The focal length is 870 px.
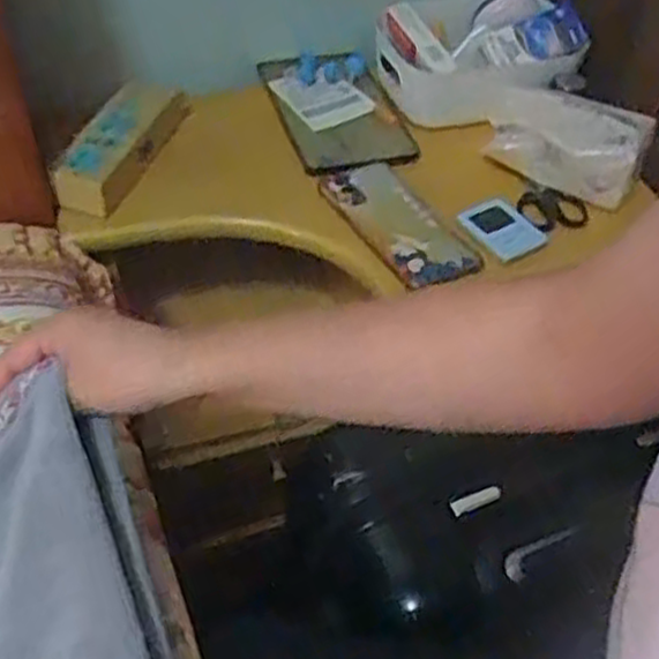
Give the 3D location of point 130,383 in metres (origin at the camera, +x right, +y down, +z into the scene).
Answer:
(-0.108, 0.030, 0.474)

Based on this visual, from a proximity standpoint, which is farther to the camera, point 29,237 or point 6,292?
point 29,237

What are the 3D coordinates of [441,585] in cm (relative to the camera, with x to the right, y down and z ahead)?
(8.6, 19.7, 65.6)

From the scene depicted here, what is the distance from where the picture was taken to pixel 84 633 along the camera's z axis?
40.6 cm

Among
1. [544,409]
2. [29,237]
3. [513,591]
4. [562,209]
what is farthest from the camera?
[562,209]

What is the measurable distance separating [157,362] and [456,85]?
54.8cm

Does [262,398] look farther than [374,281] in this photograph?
No

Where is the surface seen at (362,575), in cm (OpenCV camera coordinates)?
(2.6, 19.2, 67.0)

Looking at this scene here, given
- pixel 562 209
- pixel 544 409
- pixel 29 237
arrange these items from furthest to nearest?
pixel 562 209 → pixel 29 237 → pixel 544 409

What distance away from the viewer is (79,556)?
42.4 centimetres

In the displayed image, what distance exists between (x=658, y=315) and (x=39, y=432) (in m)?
0.32

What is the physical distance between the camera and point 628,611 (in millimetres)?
289

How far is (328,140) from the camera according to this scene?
89.2cm

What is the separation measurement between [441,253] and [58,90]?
0.58 meters

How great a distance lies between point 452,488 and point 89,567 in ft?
1.09

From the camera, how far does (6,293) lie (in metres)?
0.65

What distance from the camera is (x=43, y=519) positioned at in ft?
1.43

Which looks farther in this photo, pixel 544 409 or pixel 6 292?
pixel 6 292

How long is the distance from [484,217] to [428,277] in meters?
0.11

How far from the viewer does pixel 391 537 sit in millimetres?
675

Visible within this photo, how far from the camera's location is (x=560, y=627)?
0.62 m

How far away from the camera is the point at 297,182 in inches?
33.37

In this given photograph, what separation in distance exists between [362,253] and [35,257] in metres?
0.30
